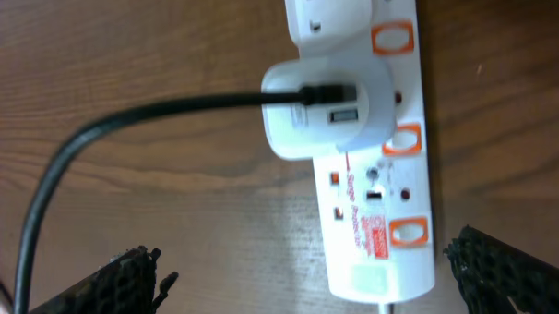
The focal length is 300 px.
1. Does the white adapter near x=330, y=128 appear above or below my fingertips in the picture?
In the picture, the white adapter near x=330, y=128 is above the fingertips.
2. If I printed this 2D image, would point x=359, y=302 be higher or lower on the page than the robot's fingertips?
Point x=359, y=302 is lower in the 2D image.
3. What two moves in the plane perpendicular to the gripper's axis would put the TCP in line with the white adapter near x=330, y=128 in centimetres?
Shift it 1.8 cm to the right and 2.1 cm up.
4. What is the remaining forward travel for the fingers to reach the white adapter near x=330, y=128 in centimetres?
Roughly 6.7 cm ahead of the tips.
